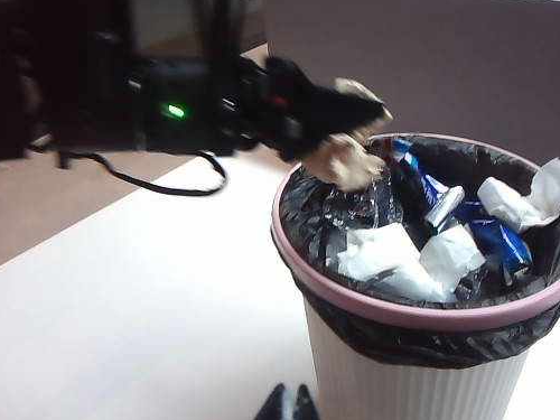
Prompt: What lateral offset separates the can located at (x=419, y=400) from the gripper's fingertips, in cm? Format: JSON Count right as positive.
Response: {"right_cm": 6.9}

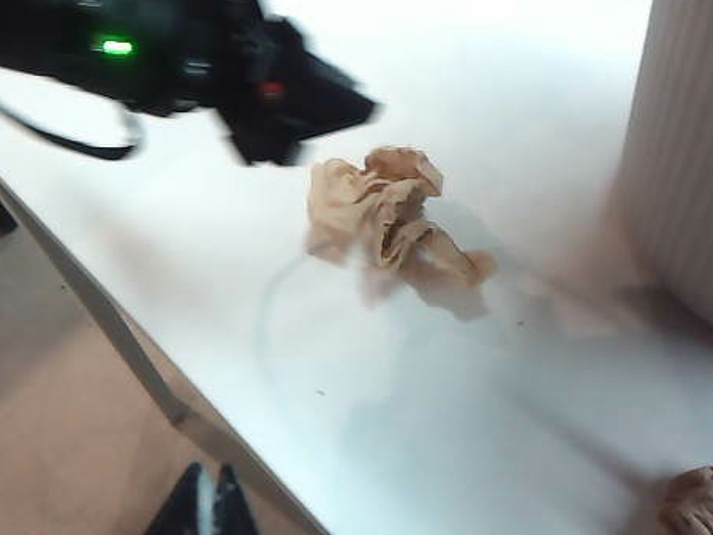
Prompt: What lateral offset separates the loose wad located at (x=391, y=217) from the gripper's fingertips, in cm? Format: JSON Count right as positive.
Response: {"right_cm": 7.0}

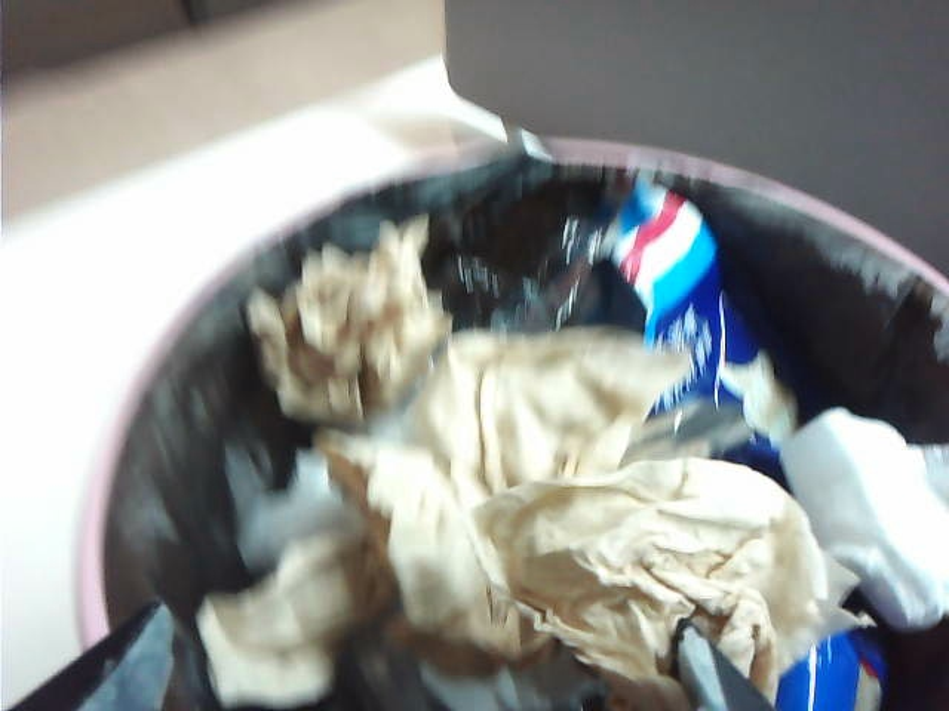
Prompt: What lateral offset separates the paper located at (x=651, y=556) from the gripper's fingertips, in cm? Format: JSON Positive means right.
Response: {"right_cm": 4.0}

